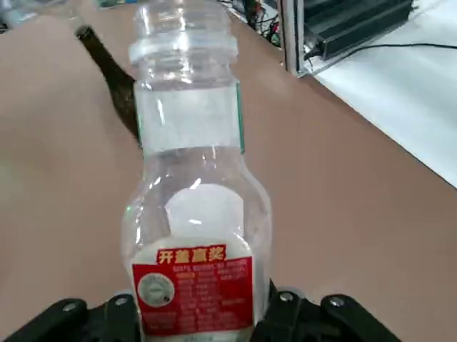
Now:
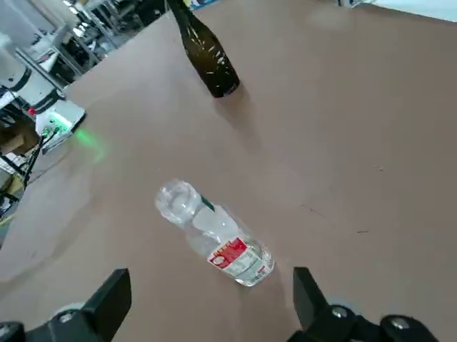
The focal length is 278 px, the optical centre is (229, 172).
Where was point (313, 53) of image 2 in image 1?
[258, 124]
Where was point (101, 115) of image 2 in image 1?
out of view
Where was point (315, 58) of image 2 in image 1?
[260, 133]
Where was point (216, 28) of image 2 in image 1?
hidden
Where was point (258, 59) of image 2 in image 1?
hidden
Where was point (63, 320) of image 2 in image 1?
on the gripper
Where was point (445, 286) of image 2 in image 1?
out of view
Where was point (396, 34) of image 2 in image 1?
[337, 129]
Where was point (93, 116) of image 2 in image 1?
out of view
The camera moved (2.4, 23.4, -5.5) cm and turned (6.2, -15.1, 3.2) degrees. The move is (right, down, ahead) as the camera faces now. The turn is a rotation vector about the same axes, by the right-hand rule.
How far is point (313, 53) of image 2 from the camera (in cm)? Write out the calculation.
In image 1: (258, 124)
Lens distortion: small
Corrected for the turn = (258, 124) rotated by (-6.2, 15.1, -3.2) degrees = (333, 149)
Parallax in y = 149 − 53 = 96 px
Pixels from centre = 149 − 172 = -23 px
Depth = (focal length × move down − pixels from centre × move ahead) ÷ parallax = (278 × 23.4 − (-23) × (-5.5)) ÷ 96 = (6505.2 − 126.5) ÷ 96 = 6378.7 ÷ 96 = 66.4 cm
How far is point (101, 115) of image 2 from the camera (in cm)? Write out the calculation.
In image 1: out of view, so can't triangulate
Depth by eye ≈ 107.0 cm
